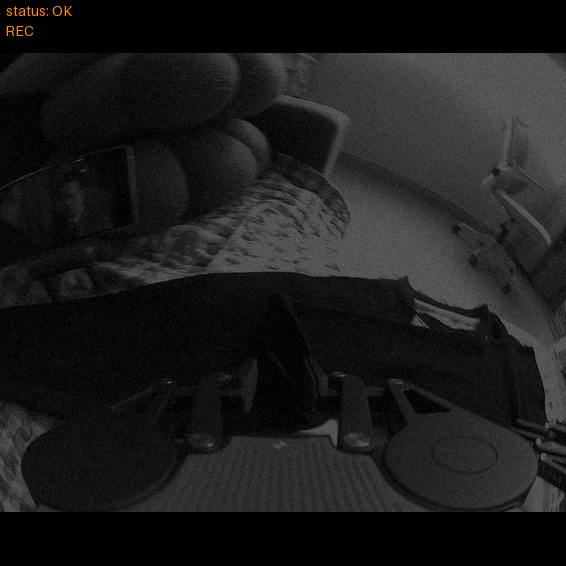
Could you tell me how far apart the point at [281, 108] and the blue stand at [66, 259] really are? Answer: 0.422 m
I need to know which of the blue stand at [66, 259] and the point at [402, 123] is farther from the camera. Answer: The point at [402, 123]
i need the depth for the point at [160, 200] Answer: 0.239 m
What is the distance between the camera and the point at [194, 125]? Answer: 0.275 m
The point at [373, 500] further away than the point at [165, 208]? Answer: No
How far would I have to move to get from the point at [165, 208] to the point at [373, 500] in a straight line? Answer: 0.284 m
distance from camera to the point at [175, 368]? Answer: 0.175 m
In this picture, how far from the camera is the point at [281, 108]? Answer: 0.383 m
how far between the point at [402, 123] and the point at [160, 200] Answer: 1.891 m
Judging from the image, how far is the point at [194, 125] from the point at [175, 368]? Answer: 0.296 m
